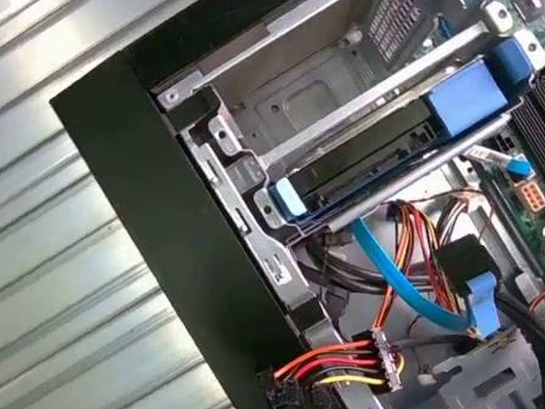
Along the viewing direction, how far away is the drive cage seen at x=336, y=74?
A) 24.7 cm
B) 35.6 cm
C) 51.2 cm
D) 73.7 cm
B)
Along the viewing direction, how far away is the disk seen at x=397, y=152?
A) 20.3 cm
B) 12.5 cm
A)
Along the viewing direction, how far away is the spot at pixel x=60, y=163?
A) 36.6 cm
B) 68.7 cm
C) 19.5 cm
A)
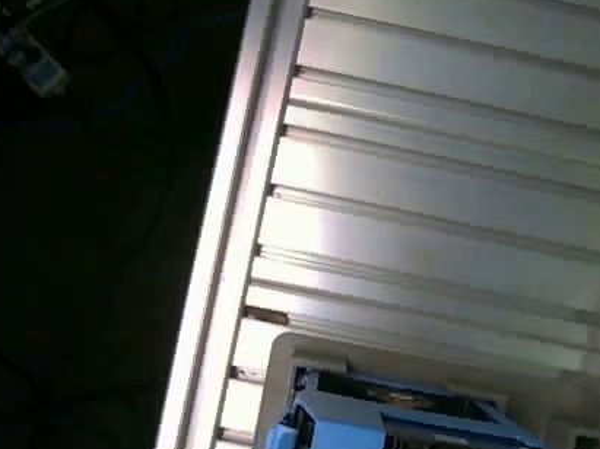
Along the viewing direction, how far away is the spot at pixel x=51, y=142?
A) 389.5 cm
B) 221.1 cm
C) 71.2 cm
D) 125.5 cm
D)
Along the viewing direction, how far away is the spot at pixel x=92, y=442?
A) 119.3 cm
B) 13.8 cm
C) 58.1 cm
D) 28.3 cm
A)
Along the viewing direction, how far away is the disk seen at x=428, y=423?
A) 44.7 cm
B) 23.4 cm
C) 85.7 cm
B)
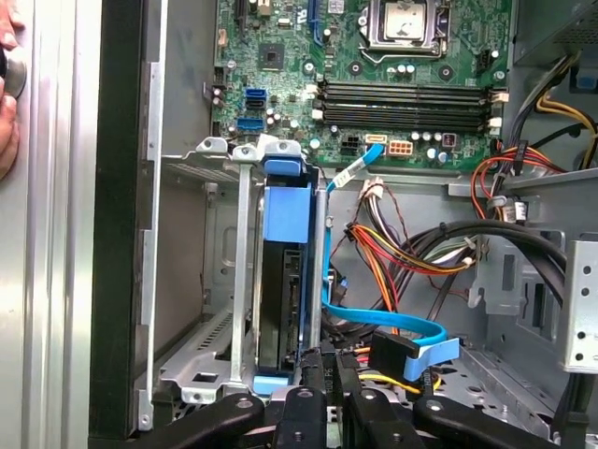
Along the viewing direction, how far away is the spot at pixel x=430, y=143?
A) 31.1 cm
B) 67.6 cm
A)
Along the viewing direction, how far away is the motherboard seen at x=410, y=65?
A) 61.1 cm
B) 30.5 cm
B)
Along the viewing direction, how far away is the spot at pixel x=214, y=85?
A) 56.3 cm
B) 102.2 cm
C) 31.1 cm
C)
